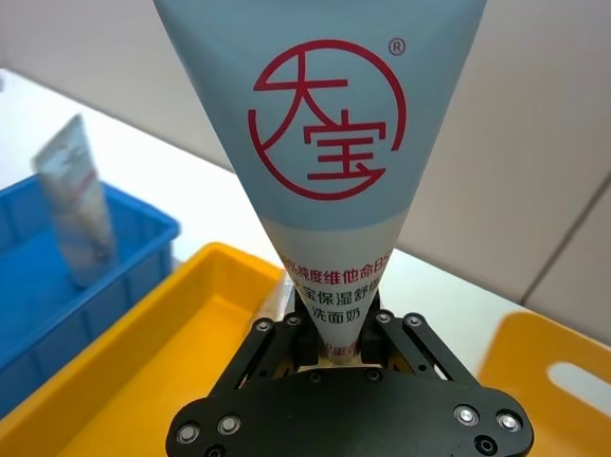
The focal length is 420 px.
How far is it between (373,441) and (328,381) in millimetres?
24

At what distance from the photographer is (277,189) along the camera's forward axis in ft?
0.33

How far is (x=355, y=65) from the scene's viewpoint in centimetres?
7.7

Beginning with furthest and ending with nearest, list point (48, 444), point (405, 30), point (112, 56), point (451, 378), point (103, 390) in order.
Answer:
1. point (112, 56)
2. point (103, 390)
3. point (48, 444)
4. point (451, 378)
5. point (405, 30)

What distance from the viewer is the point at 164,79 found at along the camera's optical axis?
59.5 cm

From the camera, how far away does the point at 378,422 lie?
4.09 inches

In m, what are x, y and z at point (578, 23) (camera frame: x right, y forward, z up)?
(0.233, 0.340, 0.175)

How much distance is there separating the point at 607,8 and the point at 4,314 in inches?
23.43

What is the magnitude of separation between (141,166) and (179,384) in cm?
34.6

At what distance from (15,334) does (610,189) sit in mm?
585

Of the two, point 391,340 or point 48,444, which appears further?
point 48,444

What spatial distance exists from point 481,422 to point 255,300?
33.3 centimetres

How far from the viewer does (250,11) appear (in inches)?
3.01

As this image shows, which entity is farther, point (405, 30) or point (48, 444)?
point (48, 444)

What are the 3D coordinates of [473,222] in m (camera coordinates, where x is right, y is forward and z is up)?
(0.203, 0.495, 0.007)

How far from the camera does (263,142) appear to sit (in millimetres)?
92

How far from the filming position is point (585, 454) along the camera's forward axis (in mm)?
368

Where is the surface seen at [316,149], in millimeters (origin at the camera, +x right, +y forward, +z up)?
(2, 90, 17)

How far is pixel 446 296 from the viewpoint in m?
0.50

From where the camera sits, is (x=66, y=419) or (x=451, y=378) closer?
(x=451, y=378)

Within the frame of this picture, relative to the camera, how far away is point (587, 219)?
0.43 meters

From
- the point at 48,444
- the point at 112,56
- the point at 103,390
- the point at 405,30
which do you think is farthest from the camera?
the point at 112,56

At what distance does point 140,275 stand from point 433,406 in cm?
35.5
